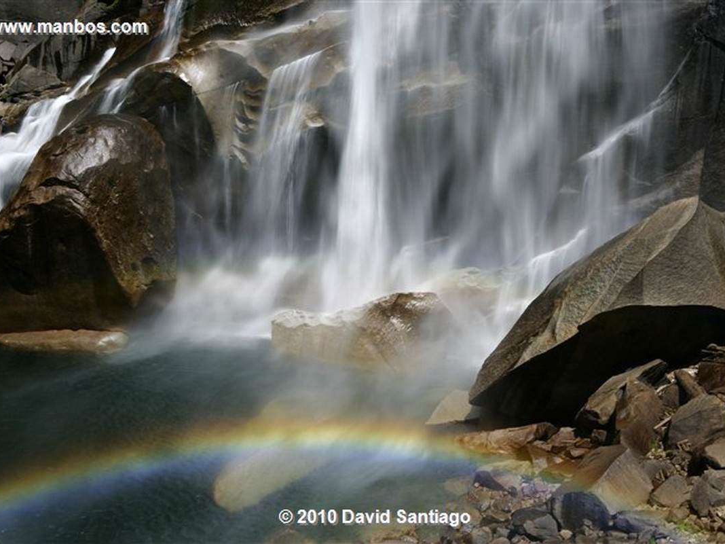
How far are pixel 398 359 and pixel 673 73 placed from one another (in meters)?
4.56

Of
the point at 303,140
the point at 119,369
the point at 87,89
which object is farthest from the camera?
the point at 87,89

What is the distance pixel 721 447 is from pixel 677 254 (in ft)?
5.09

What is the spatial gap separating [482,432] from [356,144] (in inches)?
227

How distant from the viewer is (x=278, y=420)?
7711 mm

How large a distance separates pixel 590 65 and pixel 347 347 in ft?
15.1

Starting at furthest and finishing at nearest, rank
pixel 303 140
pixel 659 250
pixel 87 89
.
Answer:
pixel 87 89 → pixel 303 140 → pixel 659 250

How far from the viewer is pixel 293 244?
463 inches

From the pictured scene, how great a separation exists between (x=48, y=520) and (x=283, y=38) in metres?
8.18

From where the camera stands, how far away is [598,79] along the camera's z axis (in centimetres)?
997

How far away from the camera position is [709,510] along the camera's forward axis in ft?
14.6

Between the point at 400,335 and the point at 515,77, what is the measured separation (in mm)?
3927

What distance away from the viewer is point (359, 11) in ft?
39.4

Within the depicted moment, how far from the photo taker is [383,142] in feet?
36.8

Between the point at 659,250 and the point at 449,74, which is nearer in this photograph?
the point at 659,250

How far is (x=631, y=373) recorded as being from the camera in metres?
5.97

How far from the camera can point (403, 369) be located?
8.56m

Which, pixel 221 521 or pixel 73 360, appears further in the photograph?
pixel 73 360

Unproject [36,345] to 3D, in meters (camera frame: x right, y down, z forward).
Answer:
(-4.17, 0.94, 10.56)

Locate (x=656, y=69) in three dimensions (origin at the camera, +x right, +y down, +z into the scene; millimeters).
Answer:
(3418, -2355, 9470)

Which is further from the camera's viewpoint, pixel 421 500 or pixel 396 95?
pixel 396 95

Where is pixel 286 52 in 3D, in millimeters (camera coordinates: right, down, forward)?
(-1136, -3264, 12210)

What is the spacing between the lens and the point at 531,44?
10.4m
